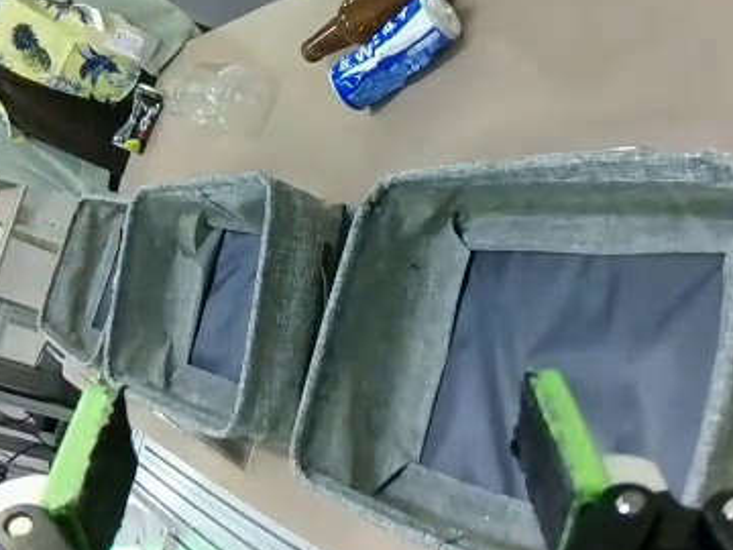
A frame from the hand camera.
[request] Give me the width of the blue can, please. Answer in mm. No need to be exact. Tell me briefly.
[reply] About 51 millimeters.
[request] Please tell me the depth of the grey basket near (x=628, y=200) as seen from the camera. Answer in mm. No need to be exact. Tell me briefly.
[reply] It's about 403 millimeters away.
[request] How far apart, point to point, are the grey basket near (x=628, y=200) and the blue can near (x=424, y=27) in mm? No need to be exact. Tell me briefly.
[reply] They're about 267 millimeters apart.
